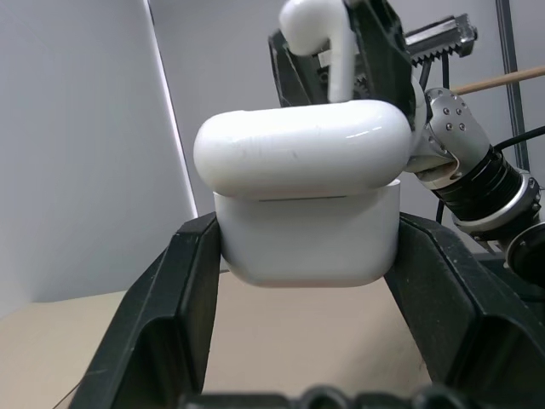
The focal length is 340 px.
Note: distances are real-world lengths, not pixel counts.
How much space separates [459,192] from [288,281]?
0.234 meters

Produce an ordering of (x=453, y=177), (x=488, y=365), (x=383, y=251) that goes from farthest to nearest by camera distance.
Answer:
(x=453, y=177)
(x=383, y=251)
(x=488, y=365)

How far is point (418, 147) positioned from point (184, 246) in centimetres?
20.7

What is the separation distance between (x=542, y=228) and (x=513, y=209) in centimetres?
2.7

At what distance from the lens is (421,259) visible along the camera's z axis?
76mm

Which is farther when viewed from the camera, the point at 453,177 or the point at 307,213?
the point at 453,177

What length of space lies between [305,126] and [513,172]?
0.280m

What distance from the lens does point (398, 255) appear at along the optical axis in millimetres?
91

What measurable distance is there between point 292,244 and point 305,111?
34 mm

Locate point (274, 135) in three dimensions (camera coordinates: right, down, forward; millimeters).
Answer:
(0, -15, 71)

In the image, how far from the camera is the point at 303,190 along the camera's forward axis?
0.247ft

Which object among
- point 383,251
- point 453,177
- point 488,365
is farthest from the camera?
point 453,177

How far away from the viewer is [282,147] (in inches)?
2.77

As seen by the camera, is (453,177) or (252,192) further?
(453,177)

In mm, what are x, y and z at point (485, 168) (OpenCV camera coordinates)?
(167, -29, 260)

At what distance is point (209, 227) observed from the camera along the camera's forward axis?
84 mm

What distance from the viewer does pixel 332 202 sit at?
83mm

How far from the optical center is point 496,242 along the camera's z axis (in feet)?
0.946

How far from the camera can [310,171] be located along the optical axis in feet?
0.233

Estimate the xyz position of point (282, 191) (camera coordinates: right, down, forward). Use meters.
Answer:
(0.002, -0.003, 0.076)

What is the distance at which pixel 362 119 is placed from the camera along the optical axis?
0.069m

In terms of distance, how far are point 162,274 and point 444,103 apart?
24.2cm
